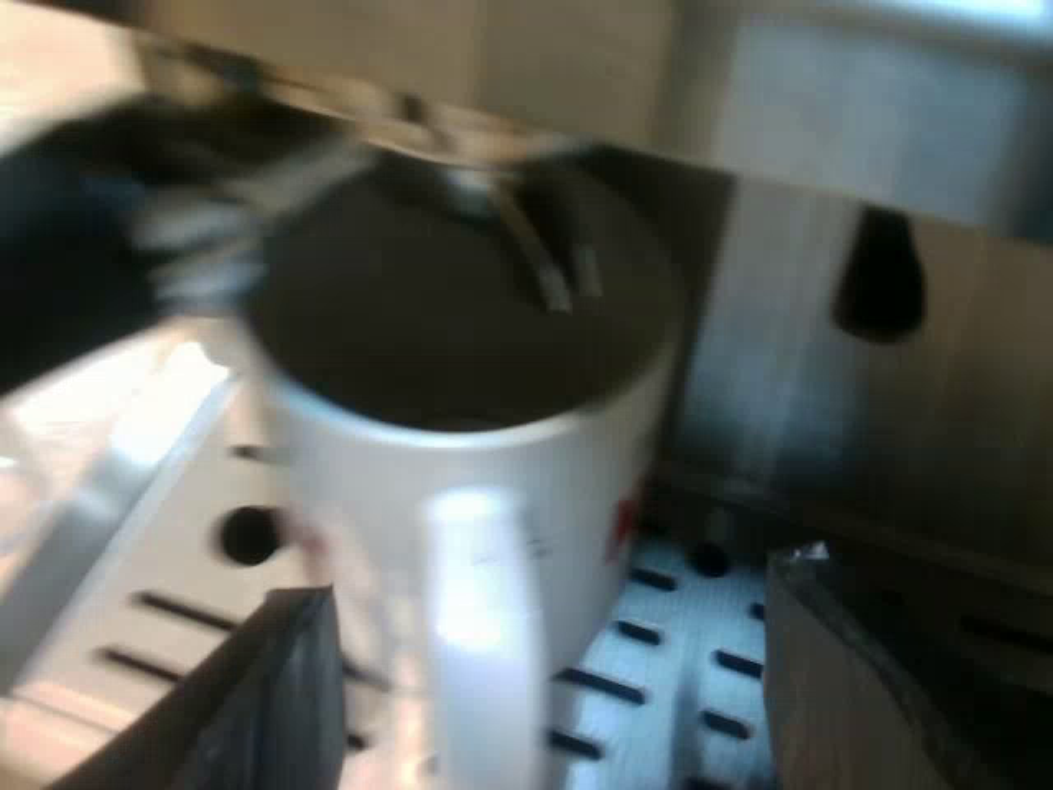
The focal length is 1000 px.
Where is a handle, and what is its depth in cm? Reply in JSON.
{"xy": [484, 609], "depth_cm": 14.5}
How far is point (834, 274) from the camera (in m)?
0.201
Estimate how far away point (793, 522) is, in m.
0.256
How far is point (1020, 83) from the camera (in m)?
0.061
